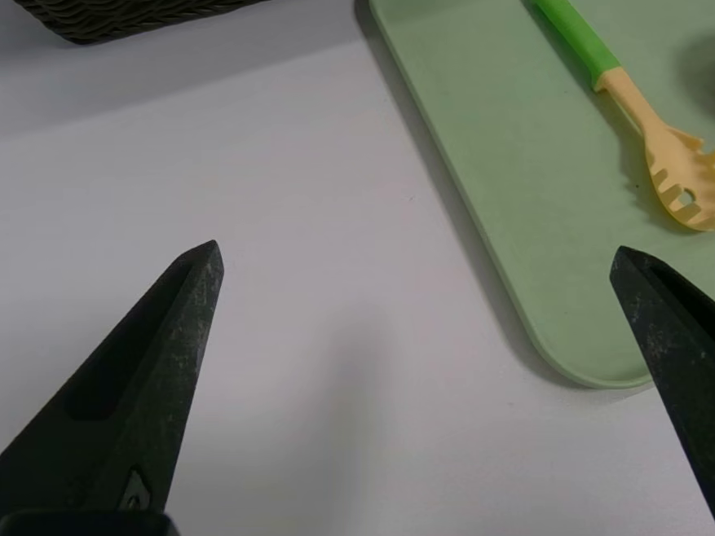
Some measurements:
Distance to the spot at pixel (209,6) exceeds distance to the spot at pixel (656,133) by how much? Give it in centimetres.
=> 5.1 cm
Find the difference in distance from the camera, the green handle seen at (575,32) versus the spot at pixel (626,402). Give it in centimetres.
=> 6.0 cm
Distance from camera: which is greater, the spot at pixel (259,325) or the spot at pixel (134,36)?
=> the spot at pixel (134,36)
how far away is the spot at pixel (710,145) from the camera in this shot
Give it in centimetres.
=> 26.2 cm
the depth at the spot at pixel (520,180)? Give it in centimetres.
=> 25.6 cm
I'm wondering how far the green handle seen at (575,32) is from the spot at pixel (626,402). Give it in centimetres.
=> 19.2 cm
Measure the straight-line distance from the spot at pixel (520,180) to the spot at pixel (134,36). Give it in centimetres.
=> 22.9 cm
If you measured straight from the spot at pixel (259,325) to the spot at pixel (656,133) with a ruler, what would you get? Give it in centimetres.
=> 20.9 cm
